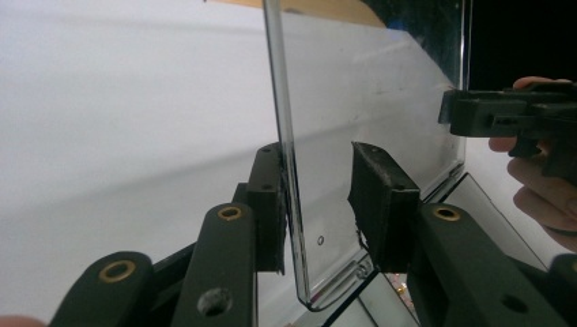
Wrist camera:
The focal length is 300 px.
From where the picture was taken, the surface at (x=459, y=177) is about 208 mm away.
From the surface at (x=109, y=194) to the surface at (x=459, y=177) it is 214 mm.
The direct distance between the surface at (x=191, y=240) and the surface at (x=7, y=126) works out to 86 mm.
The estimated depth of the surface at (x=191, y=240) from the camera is 131 mm.
